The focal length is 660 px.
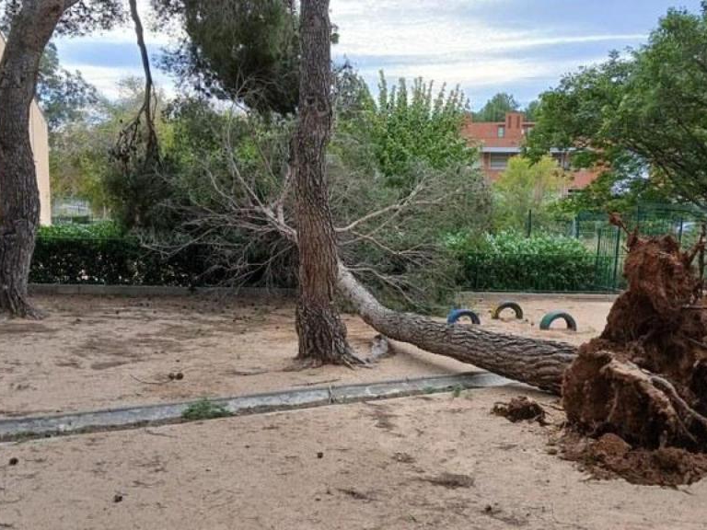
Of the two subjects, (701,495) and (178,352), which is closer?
(701,495)

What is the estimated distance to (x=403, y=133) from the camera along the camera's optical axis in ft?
67.0

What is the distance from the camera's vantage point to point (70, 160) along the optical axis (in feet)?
125

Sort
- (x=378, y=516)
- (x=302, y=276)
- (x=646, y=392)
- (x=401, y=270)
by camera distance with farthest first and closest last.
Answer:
(x=401, y=270), (x=302, y=276), (x=646, y=392), (x=378, y=516)

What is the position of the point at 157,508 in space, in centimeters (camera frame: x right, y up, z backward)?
(-100, -125, -345)

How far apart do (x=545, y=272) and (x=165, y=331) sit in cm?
870

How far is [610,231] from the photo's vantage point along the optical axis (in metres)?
14.3

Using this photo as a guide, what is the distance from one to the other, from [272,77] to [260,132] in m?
1.14

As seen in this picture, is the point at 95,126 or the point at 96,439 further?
the point at 95,126

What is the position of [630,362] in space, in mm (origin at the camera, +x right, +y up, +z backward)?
(1864, -655, -4354)

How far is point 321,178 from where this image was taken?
22.0ft

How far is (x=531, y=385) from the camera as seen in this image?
5974mm

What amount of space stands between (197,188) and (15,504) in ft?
28.3

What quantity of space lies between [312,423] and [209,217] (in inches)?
277

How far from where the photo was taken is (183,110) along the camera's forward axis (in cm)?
1281

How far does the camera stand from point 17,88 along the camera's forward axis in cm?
980

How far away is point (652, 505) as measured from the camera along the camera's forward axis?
3.50 meters

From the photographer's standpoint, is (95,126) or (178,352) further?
(95,126)

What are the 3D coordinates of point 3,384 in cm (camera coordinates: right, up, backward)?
(-317, -108, -616)

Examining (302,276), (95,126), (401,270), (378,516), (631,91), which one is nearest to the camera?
(378,516)

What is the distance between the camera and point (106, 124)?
36.7m

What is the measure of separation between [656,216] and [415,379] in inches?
382

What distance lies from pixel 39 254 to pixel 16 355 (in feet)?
20.3
